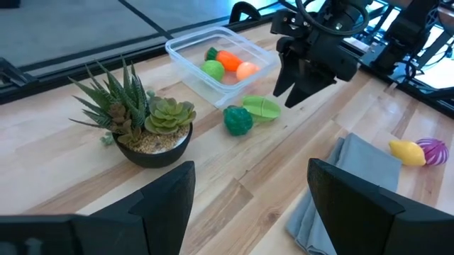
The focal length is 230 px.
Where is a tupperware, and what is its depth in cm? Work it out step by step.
Pixel: (220, 60)
Endpoints: (185, 82), (244, 37)
Size in pixels = √((244 - 185)² + (82 - 37)²) = 74 px
Actual size ≈ 15.9 cm
Depth = focal length · actual size / size in pixels = 230 · 15.9 / 74 = 49.4 cm
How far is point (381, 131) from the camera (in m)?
0.488
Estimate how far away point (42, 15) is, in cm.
208.2
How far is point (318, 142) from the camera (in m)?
0.429
